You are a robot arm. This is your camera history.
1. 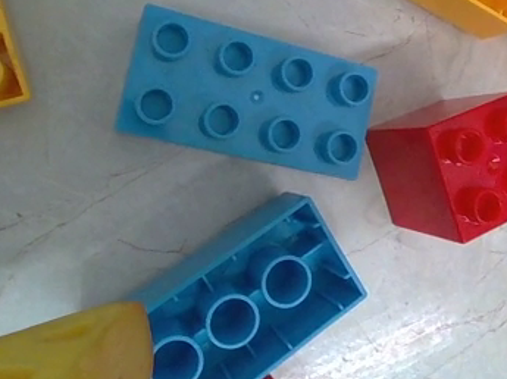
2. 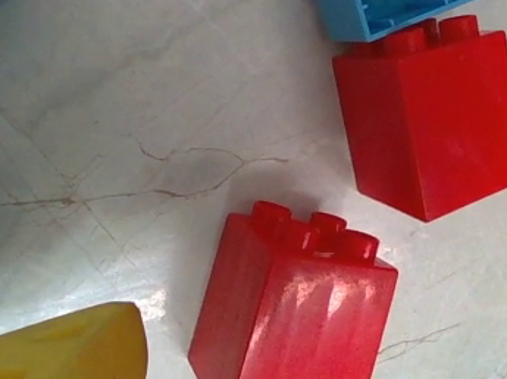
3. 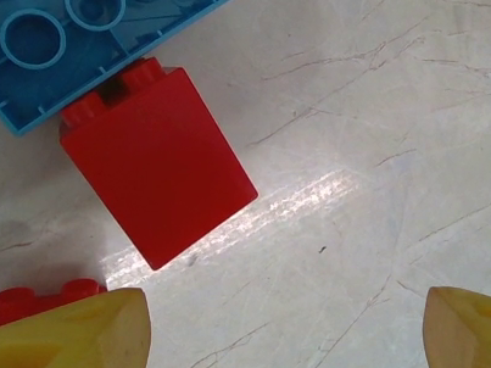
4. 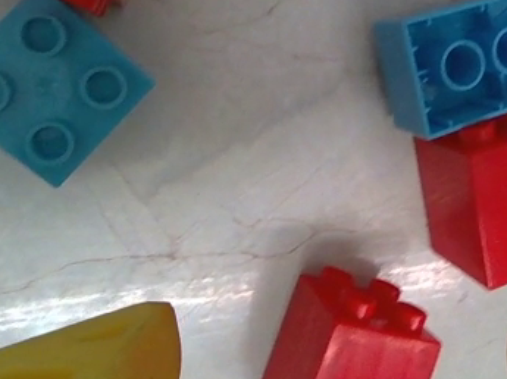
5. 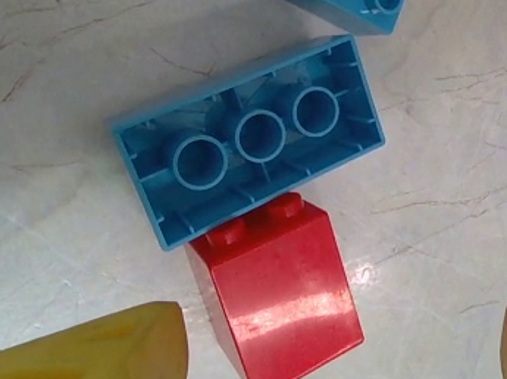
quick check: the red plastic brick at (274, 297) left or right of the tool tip Measured against the claw, the red plastic brick at (274, 297) lies left.
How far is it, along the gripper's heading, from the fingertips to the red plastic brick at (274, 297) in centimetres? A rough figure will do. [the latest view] The gripper's remaining advance to be level with the red plastic brick at (274, 297) is 4 cm.
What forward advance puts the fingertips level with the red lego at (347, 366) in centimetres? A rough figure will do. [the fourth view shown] The approach depth from the fingertips to the red lego at (347, 366) is about 3 cm.
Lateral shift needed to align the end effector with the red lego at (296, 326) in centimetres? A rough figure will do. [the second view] To be in line with the red lego at (296, 326), the fingertips should slide 1 cm left.
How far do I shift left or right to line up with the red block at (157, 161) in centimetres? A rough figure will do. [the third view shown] Laterally, the red block at (157, 161) lies away from the gripper tips by 3 cm left.
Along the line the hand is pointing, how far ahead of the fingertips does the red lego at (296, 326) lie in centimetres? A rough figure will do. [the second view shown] Moving straight along its axis, the tool tip reaches the level of the red lego at (296, 326) after 2 cm.
